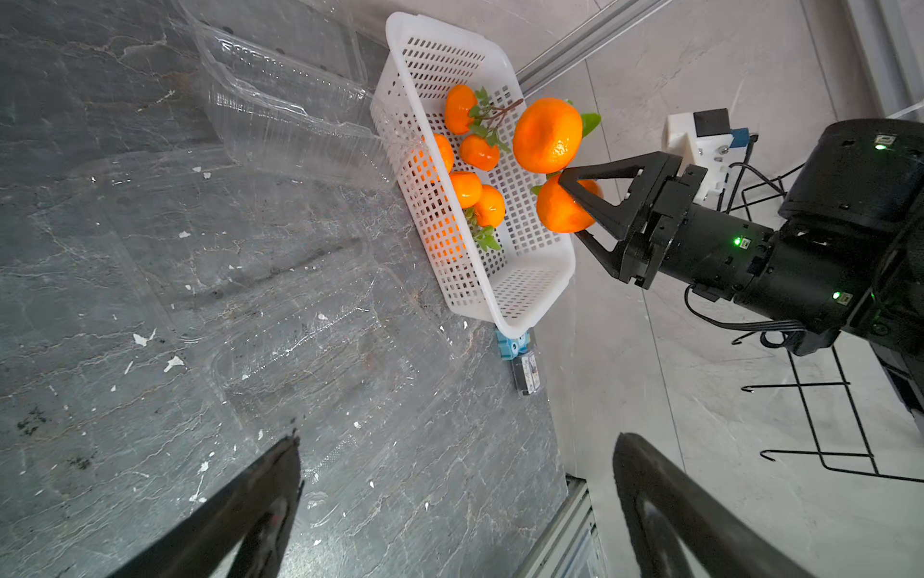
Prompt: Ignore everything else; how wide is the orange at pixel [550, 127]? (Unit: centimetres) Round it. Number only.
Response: 6

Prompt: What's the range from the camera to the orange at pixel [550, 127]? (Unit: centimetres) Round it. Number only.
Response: 27

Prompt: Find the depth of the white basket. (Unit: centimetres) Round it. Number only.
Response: 50

